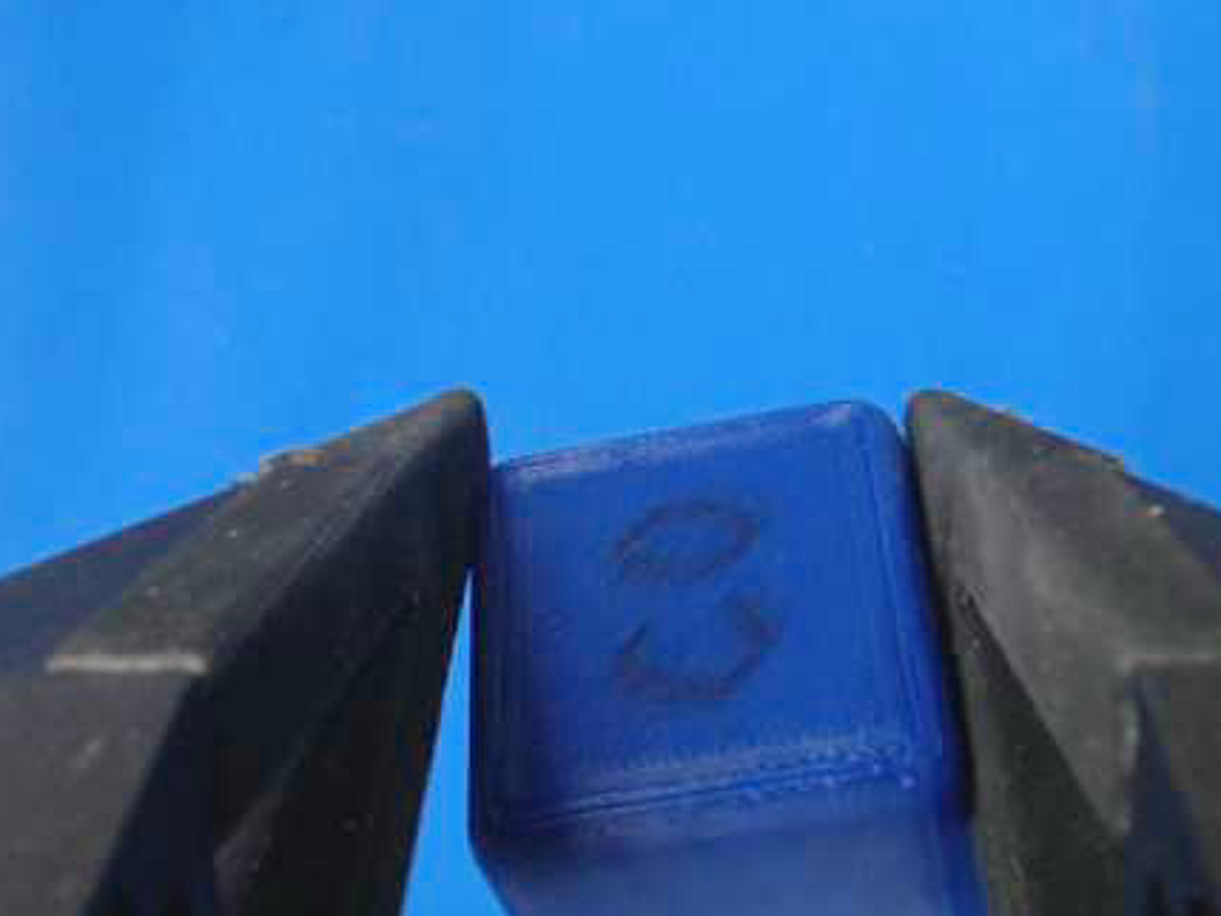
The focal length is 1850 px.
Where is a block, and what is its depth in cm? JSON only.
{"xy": [701, 650], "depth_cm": 13.0}
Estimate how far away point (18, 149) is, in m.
0.352
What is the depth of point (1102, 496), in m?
0.120
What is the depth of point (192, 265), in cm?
35.2
